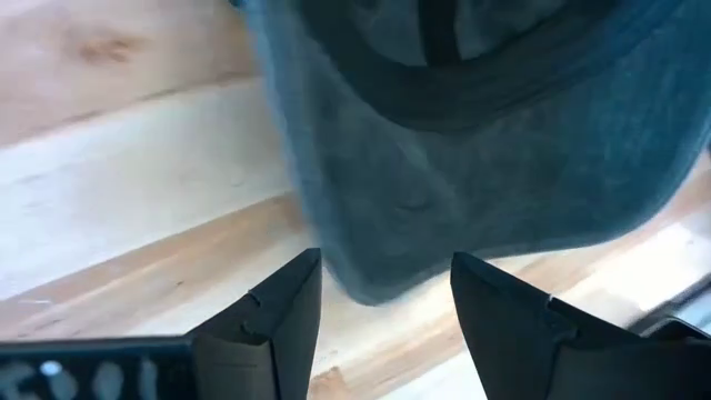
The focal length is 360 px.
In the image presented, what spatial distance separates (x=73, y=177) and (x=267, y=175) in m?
0.06

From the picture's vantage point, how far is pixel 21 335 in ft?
0.41

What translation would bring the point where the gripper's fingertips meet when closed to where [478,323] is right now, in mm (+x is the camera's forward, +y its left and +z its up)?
(-22, -19, -10)

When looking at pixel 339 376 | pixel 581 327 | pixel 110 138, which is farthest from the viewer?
pixel 339 376

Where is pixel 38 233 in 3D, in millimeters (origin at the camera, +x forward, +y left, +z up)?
(119, 107, -10)

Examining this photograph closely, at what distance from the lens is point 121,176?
12.2cm

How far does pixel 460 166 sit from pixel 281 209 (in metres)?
0.08

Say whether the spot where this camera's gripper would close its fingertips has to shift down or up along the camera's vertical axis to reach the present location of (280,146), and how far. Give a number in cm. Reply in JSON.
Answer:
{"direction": "up", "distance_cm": 4.1}

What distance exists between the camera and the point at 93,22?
0.11 m

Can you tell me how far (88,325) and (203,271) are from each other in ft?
0.15

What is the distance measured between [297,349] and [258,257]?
76 mm

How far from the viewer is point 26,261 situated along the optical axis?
0.394 feet

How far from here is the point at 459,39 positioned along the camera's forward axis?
0.14 metres

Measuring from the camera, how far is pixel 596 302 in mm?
232

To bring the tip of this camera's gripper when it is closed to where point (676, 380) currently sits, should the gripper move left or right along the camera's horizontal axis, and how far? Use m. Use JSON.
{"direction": "right", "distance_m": 0.026}

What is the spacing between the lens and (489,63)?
0.494 feet

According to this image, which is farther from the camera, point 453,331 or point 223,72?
point 453,331

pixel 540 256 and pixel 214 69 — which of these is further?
pixel 540 256

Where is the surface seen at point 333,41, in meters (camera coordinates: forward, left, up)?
(0.129, 0.009, 0.058)

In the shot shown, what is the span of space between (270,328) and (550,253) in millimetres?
191

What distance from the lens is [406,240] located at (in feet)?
0.54

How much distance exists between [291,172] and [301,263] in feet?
0.17

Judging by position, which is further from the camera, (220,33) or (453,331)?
(453,331)

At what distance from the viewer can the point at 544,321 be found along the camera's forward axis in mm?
65

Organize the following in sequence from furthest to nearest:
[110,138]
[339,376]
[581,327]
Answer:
[339,376] > [110,138] > [581,327]

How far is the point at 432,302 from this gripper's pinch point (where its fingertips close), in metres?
0.09

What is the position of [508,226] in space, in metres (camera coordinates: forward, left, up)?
(0.177, -0.074, -0.011)
